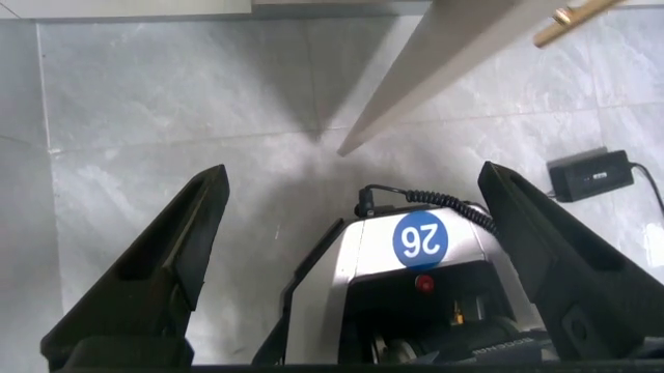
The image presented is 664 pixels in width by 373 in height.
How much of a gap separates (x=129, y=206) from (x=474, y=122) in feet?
2.692

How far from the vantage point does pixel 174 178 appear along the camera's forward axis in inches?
27.80

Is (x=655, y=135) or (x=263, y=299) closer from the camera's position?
(x=263, y=299)

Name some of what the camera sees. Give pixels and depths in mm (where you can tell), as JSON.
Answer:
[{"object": "small black box", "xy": [589, 173], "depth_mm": 846}, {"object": "gold handle", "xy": [576, 12]}, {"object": "pale cabinet door", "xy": [455, 52]}]

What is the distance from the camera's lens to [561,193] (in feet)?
2.819

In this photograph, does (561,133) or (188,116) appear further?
(561,133)

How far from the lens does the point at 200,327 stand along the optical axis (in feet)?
2.354

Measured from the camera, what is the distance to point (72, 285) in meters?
0.672

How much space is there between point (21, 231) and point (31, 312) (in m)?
0.145

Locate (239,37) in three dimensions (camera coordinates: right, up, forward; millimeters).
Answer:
(-190, 323, 704)

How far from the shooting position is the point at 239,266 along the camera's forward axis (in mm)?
727

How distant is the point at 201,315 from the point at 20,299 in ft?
0.999

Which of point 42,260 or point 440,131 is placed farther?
point 440,131

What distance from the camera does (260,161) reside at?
73.2cm

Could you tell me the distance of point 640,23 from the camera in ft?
2.977

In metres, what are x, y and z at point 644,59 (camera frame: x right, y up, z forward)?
(0.889, 0.373, 0.933)

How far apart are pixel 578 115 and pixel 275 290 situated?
91.9 centimetres

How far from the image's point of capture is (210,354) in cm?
73.0
